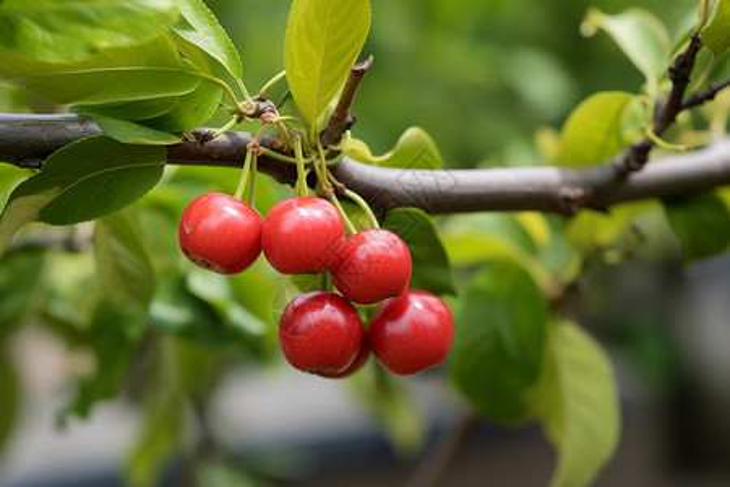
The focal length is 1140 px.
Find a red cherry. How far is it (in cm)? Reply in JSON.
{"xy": [411, 331], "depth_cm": 27.8}
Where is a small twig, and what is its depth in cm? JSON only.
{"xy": [665, 111], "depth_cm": 34.8}
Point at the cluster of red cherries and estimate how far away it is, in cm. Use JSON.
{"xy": [351, 271], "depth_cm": 27.0}
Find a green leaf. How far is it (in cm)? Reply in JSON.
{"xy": [500, 343], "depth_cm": 41.0}
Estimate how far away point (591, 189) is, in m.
0.366
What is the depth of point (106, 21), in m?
0.244
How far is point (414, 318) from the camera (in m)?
0.279
